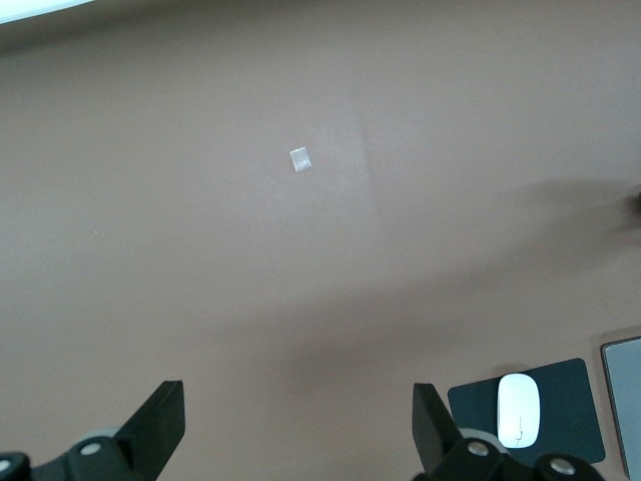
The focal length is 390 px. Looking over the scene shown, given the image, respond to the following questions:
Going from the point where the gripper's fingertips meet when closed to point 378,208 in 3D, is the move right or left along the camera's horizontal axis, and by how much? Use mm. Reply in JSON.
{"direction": "right", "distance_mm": 88}

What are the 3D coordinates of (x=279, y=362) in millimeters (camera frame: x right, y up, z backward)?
(-65, -175, -578)

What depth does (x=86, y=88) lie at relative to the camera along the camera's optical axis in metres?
0.557

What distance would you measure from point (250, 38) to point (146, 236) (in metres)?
0.322

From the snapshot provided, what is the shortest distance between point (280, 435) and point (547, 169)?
1.808 ft

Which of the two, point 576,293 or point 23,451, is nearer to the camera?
point 576,293

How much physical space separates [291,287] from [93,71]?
422 millimetres

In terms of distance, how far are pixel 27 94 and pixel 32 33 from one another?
0.085m

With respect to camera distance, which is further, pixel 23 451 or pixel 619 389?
pixel 23 451

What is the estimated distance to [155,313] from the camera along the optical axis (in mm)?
578

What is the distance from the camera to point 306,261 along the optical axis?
0.566 m

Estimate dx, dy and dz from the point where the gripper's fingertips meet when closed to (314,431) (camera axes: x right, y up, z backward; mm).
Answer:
(-3, -219, -419)

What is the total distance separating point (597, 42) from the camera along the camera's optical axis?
53.2 centimetres

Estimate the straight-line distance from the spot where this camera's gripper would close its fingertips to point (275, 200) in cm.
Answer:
42.1

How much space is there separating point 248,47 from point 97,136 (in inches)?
10.05

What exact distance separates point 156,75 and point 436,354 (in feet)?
1.877

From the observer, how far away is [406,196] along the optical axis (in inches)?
21.88

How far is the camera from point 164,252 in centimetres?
57.1

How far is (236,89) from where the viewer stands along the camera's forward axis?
0.551 metres

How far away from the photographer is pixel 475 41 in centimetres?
53.7

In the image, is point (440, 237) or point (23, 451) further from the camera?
point (23, 451)

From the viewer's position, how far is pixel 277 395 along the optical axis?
58.1 centimetres

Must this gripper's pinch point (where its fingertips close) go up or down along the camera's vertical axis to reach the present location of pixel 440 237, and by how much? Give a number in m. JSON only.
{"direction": "up", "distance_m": 0.072}

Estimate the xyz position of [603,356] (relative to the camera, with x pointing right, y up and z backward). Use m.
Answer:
(0.408, -0.162, -0.560)

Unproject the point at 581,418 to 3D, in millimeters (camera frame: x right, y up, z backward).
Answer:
(381, -256, -568)
